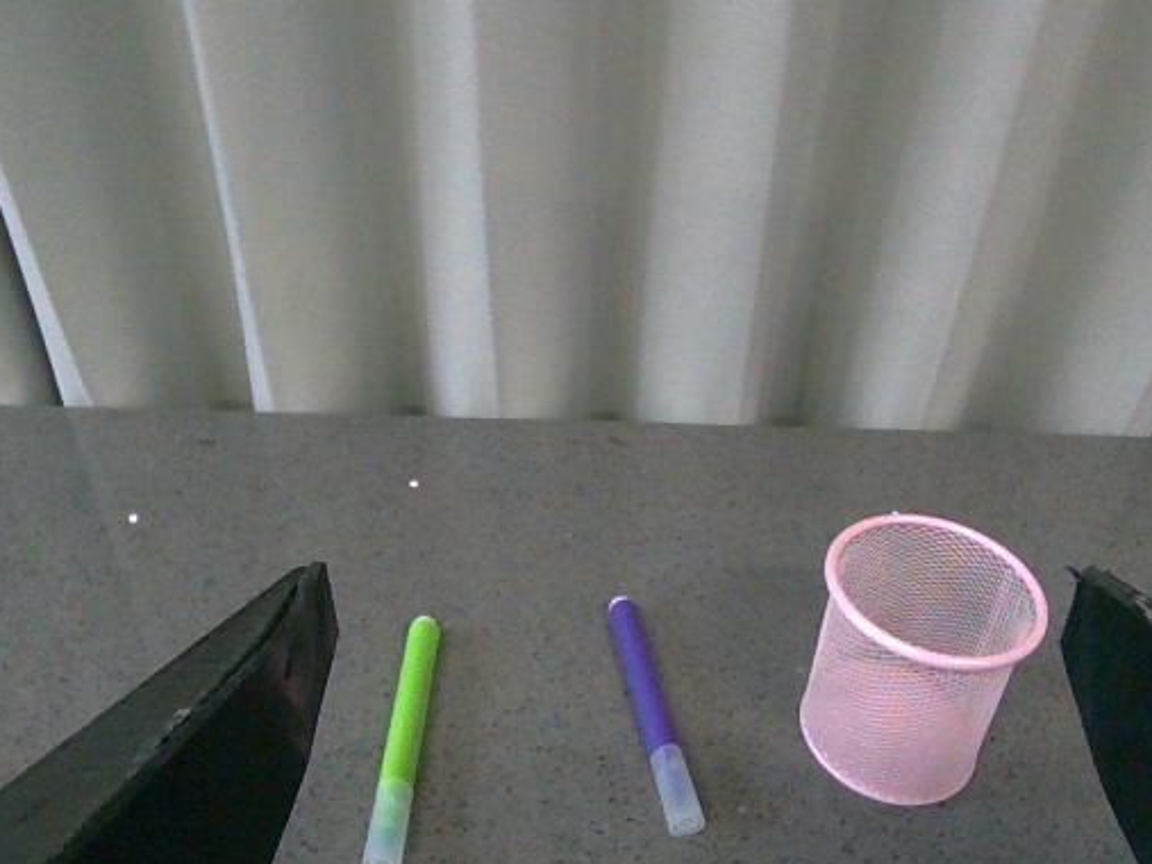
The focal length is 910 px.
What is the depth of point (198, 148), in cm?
55.9
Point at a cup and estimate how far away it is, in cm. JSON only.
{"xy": [919, 655], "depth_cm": 34.2}
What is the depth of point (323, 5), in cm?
51.9
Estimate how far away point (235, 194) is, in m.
0.550
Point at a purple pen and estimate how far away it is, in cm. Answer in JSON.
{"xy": [653, 710], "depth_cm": 42.1}
